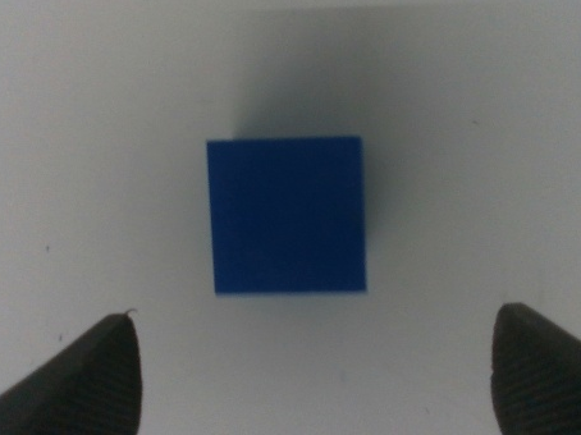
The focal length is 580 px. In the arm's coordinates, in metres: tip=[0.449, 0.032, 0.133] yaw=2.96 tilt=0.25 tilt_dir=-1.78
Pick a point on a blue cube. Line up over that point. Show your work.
Blue cube: pixel (286, 215)
Going straight down, the gripper lands at: (307, 277)
Offset right in the image ≈ -0.007 m
Offset up in the image ≈ 0.020 m
Image right, in the arm's axes = (cos(yaw), sin(yaw)) = (cos(2.96), sin(2.96)) = (-0.984, 0.181)
Image up, in the arm's axes = (-sin(yaw), cos(yaw)) = (-0.181, -0.984)
Move = offset right * image right + offset up * image up = -0.007 * (-0.984, 0.181) + 0.020 * (-0.181, -0.984) = (0.003, -0.021) m
New position = tip + move = (0.449, 0.032) + (0.003, -0.021) = (0.452, 0.011) m
Length of the move = sqrt(0.003^2 + (-0.021)^2) = 0.021 m
Lined up to begin with (within 0.02 m)? 0.021 >= 0.02, so no
